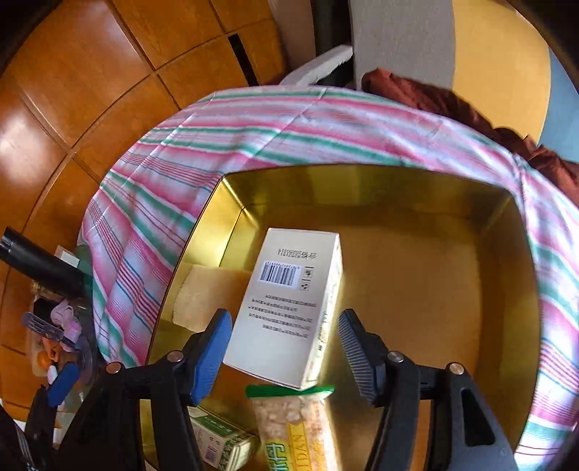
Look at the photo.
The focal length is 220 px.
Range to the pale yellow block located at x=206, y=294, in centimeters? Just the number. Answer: 16.0
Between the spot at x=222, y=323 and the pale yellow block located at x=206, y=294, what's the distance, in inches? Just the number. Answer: 2.7
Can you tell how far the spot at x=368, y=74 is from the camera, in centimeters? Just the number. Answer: 29.9
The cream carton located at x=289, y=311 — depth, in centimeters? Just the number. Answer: 12.2
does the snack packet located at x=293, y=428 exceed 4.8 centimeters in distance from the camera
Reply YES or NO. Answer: YES
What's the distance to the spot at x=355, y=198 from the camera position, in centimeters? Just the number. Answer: 19.2
